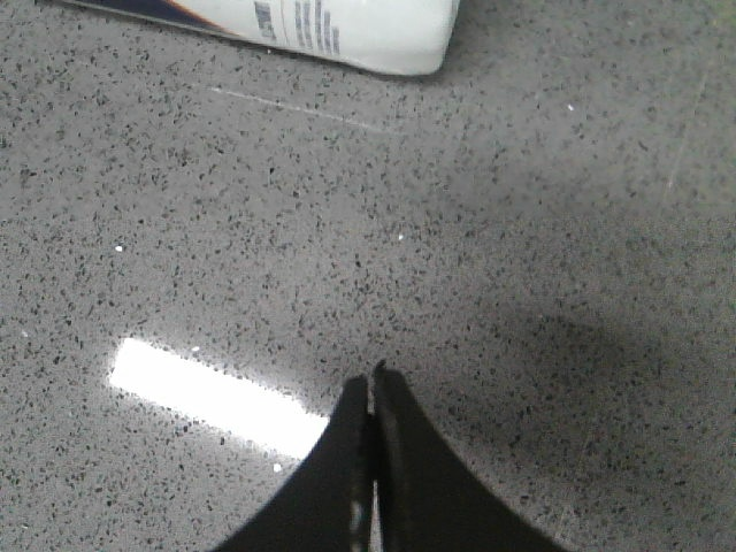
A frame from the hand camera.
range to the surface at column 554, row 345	23.9cm
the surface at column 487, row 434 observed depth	23.5cm
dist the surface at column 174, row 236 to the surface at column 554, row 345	17.3cm
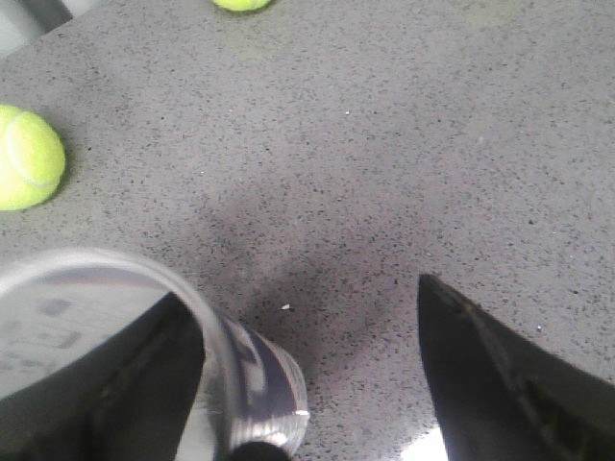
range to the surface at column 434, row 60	34.7cm
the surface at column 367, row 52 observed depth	35.2cm
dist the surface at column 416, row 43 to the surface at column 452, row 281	17.7cm
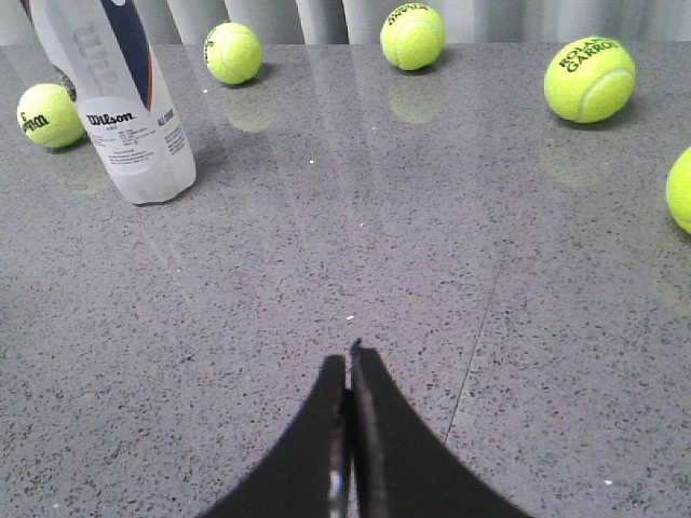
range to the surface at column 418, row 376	28.3cm
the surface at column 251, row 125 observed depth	54.9cm
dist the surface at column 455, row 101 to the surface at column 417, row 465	47.5cm
